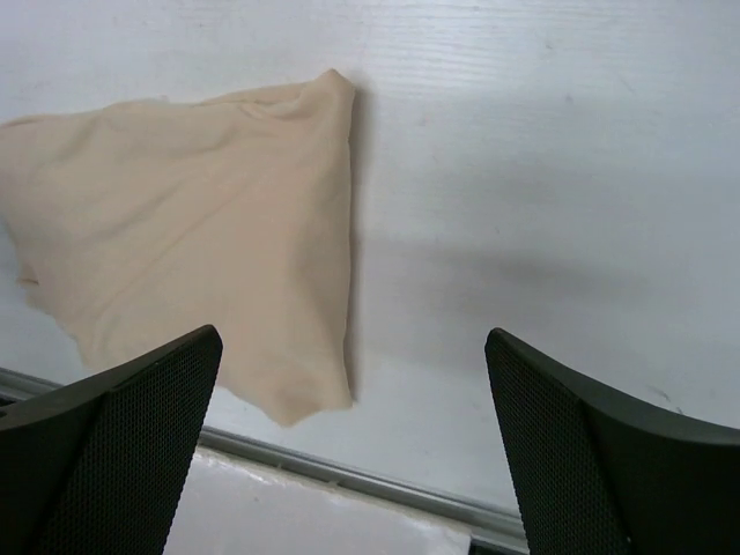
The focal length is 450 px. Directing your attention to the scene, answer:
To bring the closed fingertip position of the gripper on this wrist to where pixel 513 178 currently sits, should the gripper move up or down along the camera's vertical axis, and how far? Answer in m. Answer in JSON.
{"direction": "up", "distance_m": 0.076}

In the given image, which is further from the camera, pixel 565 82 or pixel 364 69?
pixel 364 69

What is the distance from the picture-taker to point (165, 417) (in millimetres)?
110

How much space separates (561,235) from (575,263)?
19 mm

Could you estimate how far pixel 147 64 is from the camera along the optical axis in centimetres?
29.5

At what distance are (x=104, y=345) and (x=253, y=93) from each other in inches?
12.02

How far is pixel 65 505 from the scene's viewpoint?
7.5 cm

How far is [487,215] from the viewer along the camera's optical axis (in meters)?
0.268

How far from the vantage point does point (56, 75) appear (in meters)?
0.321

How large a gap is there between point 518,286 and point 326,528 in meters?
0.327

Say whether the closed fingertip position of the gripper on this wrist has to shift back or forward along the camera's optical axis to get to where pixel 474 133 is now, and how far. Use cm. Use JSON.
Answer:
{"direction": "forward", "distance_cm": 10.1}

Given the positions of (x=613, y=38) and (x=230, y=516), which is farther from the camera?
(x=230, y=516)

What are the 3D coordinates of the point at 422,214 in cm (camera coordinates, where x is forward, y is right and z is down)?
(28.0, 3.2, -4.3)

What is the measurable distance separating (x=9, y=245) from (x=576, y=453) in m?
0.512

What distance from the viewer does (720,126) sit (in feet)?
0.701

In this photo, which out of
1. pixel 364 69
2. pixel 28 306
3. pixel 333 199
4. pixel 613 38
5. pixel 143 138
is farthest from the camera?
pixel 28 306

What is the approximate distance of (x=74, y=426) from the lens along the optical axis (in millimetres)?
76

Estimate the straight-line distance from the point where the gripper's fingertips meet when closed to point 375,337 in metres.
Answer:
0.185

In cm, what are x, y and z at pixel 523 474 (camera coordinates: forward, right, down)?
(11.4, 3.9, 4.8)

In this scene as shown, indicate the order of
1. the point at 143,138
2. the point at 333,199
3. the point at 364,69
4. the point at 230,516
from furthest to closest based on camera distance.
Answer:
1. the point at 230,516
2. the point at 143,138
3. the point at 333,199
4. the point at 364,69

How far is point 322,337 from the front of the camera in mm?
320

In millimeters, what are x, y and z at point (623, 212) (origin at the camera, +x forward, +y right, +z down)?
(243, 137, -39)

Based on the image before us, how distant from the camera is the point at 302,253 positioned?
0.991 feet

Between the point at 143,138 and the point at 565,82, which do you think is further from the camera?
the point at 143,138

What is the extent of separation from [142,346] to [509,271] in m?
0.336

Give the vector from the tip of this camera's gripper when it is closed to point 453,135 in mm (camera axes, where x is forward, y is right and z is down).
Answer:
(105, 53, -100)

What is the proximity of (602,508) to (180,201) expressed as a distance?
1.075 ft
